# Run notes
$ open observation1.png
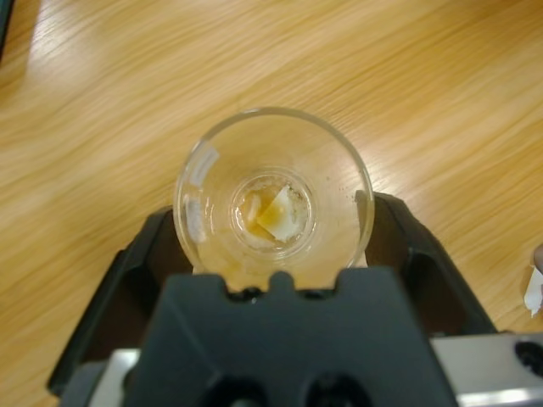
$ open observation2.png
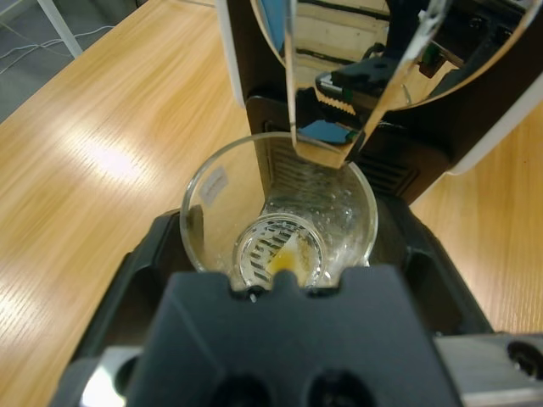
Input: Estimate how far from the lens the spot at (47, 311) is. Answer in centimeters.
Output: 18 centimeters
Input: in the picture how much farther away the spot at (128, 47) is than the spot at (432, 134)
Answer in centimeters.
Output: 23 centimeters
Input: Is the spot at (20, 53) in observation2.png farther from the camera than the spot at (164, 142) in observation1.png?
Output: yes
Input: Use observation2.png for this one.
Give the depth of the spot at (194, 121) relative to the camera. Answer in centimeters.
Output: 26 centimeters
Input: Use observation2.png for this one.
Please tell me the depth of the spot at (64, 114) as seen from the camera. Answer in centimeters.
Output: 27 centimeters
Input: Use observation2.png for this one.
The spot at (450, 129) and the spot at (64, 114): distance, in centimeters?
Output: 35 centimeters
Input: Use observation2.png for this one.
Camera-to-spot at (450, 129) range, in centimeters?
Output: 8 centimeters
